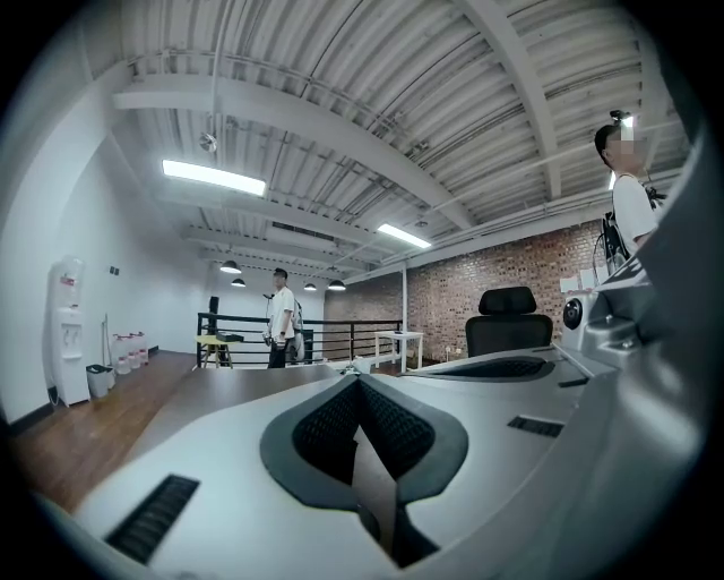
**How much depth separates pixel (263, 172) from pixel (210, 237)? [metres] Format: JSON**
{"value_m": 1.44}

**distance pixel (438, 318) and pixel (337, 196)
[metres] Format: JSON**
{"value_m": 3.29}

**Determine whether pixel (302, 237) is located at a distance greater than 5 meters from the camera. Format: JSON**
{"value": false}

